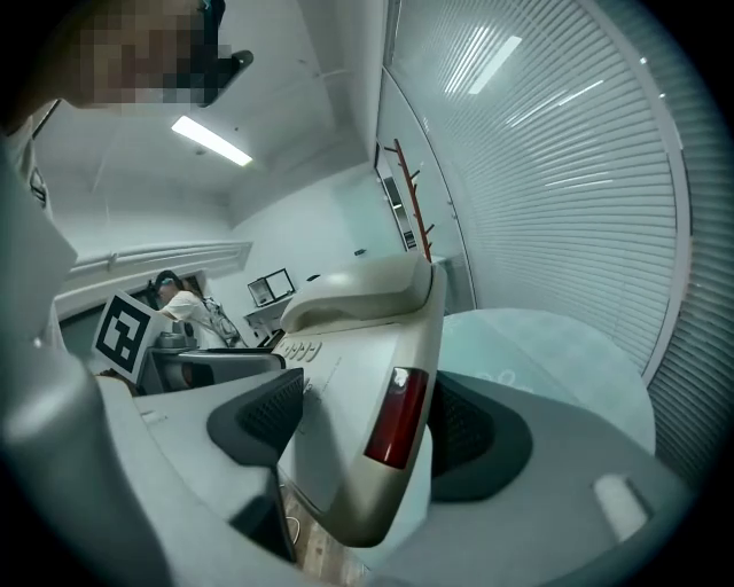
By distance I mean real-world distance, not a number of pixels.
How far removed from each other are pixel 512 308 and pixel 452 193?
0.816 metres

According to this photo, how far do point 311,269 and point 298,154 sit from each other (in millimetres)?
2349

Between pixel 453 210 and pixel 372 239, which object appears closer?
pixel 453 210

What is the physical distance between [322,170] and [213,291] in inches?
118.27

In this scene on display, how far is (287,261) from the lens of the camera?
3314 mm

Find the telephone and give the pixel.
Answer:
[356,401]

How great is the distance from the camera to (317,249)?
10.559 feet

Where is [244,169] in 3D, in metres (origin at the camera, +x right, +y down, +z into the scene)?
(-2.409, -2.424, 2.604)

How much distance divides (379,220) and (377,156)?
1102 millimetres

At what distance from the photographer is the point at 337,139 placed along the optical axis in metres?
2.651

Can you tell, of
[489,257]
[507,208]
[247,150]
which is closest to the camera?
[507,208]

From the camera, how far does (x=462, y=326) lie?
2.001ft

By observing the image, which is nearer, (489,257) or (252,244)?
(489,257)

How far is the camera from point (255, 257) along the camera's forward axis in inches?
130.87

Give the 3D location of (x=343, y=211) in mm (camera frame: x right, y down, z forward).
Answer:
(-413, -1462, 3018)

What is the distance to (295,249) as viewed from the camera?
324.0 cm

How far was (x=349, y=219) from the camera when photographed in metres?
3.049

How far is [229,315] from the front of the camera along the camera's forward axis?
2754 millimetres
